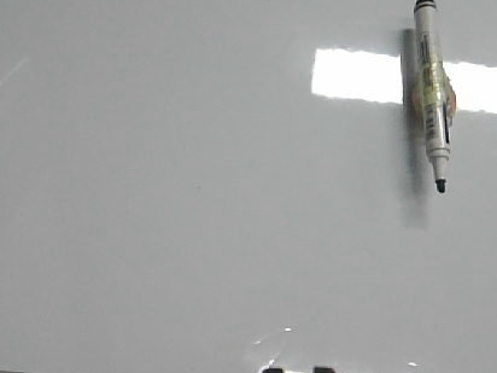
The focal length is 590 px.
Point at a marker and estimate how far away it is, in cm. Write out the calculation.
Pixel: (434, 83)
Edge pixels: (420, 96), (451, 94)
Size in pixels = √((451 - 420)² + (96 - 94)²) = 31 px
Actual size ≈ 2.1 cm
Depth = focal length × actual size / size in pixels = 590 × 2.1 / 31 = 40.0 cm
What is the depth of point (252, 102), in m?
0.385
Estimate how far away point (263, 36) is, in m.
0.401
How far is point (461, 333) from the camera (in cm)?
35.5
